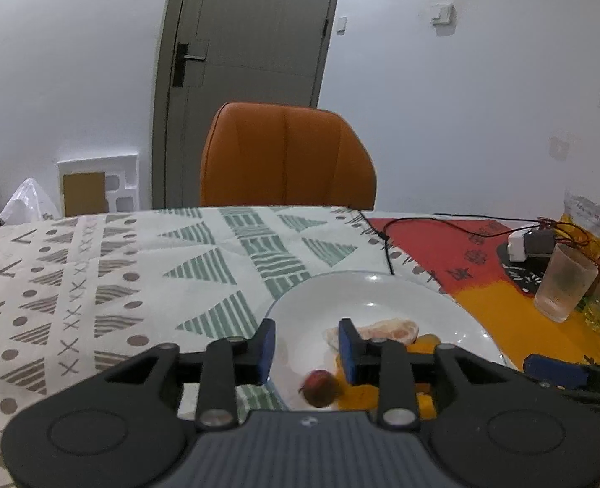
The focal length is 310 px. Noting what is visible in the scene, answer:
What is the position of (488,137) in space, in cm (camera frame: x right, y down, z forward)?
(55.0, -31.7, 75.9)

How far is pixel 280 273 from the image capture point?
13.65 inches

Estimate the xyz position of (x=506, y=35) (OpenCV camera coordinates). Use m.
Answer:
(0.594, -0.617, 0.603)

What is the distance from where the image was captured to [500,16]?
0.595 m

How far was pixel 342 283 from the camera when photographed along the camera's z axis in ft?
0.961

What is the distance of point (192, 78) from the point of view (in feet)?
4.374

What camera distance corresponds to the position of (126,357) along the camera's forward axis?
20.6 centimetres

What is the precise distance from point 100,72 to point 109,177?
1.798ft

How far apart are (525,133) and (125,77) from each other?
1.637 metres

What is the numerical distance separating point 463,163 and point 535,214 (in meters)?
0.296

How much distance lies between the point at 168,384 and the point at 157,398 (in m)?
0.013

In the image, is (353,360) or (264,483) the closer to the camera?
(264,483)

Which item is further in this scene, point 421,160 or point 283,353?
point 421,160

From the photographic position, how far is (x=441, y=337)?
0.265 metres

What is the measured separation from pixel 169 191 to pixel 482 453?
67.84 inches

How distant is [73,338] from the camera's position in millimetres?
202

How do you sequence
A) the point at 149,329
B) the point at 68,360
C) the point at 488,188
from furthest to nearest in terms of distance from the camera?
1. the point at 488,188
2. the point at 149,329
3. the point at 68,360

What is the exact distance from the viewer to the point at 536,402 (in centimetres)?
5.1

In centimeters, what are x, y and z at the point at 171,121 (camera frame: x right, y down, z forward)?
(-65.2, -61.9, 139.8)

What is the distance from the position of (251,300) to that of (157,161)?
4.731ft

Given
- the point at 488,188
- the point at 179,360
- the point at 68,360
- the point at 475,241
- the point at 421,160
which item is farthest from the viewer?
the point at 421,160

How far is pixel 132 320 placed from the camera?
242mm
